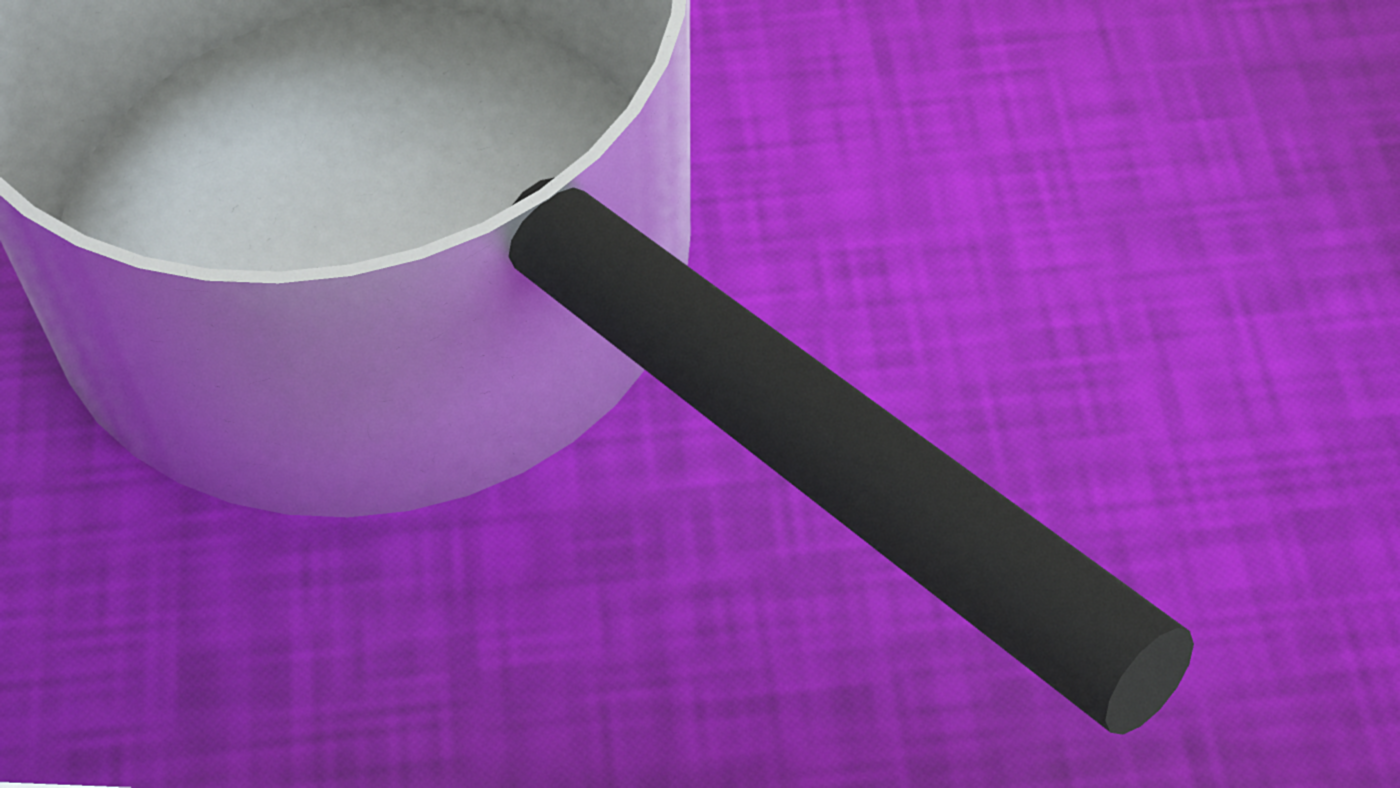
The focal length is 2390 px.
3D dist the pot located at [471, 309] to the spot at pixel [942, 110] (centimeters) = 17.6
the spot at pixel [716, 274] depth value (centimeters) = 60.3
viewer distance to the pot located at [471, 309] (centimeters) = 51.0
